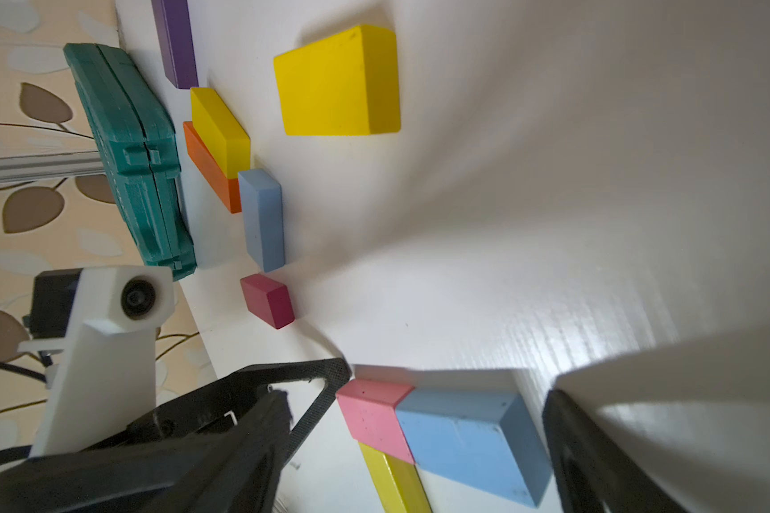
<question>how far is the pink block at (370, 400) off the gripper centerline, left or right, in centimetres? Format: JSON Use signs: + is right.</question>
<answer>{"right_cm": -2.1}</answer>
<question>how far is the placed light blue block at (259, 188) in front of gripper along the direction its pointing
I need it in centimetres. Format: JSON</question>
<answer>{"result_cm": 10.1}</answer>
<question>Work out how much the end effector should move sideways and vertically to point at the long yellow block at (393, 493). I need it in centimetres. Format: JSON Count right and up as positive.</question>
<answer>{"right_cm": -1.1, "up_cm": -9.7}</answer>
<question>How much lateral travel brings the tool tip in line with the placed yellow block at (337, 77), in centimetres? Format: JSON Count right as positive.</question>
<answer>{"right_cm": -2.6}</answer>
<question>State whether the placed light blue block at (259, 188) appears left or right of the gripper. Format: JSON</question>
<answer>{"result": "left"}</answer>
